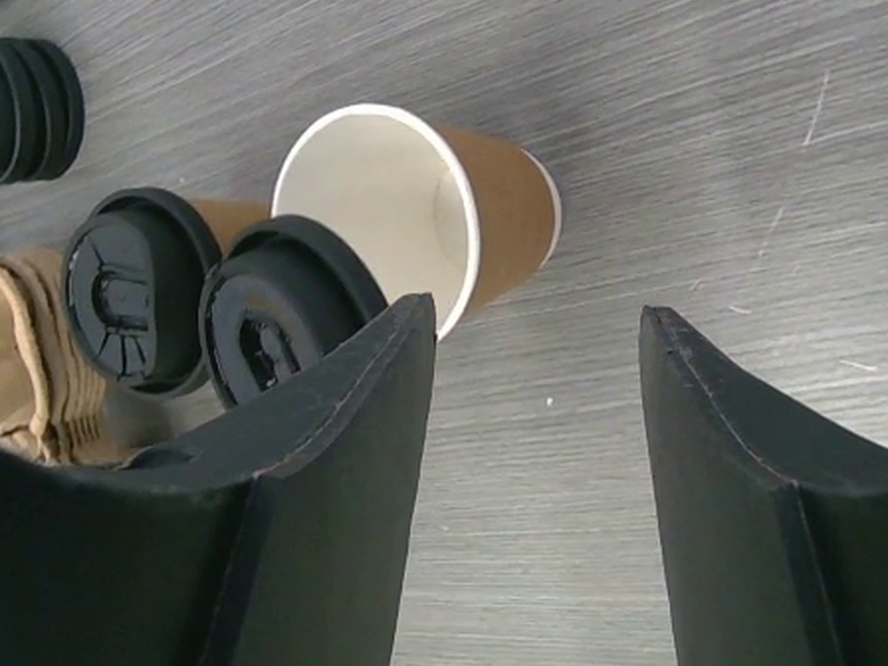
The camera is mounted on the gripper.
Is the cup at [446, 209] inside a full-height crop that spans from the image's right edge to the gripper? no
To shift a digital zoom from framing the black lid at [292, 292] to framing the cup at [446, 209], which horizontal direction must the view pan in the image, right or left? right
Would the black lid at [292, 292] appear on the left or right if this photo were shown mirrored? right
